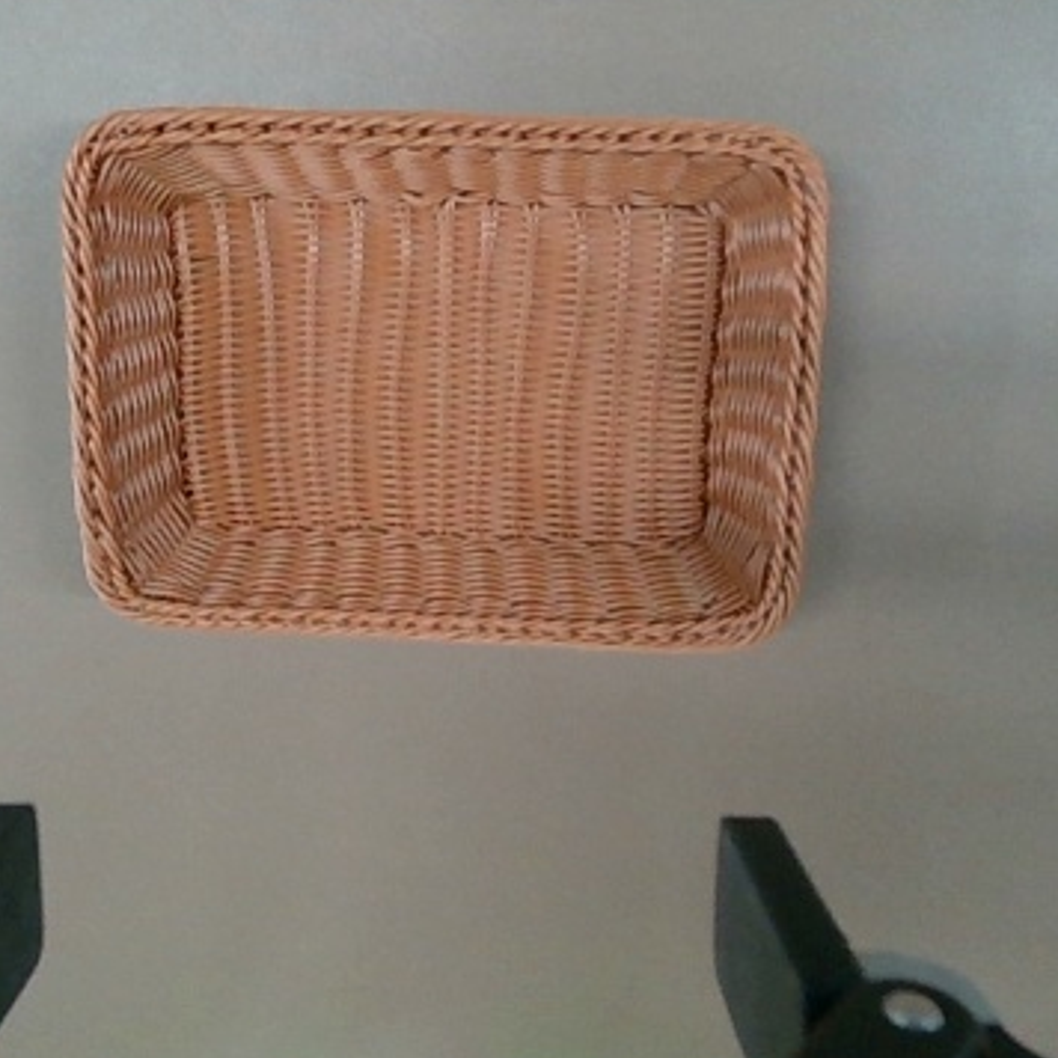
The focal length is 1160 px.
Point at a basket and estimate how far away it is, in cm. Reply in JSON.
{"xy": [426, 372], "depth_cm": 59.0}
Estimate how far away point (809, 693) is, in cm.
62.0
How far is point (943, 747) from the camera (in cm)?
62.3
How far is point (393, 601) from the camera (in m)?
0.566
